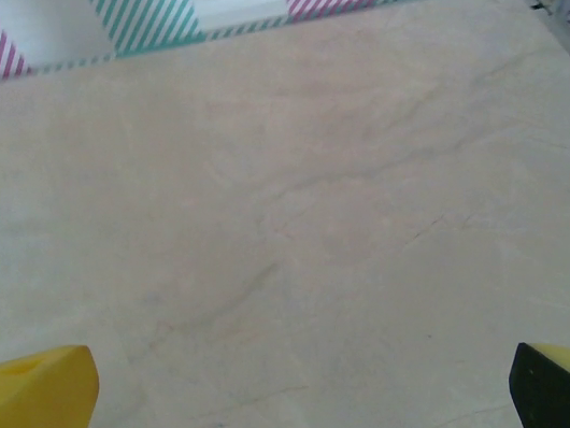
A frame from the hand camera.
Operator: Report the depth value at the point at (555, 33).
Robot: 33.0cm.
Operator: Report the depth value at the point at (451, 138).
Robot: 28.1cm.
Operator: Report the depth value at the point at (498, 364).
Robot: 19.8cm.
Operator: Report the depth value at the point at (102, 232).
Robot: 28.0cm.
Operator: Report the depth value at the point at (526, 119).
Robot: 28.1cm.
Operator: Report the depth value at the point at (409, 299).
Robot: 22.3cm.
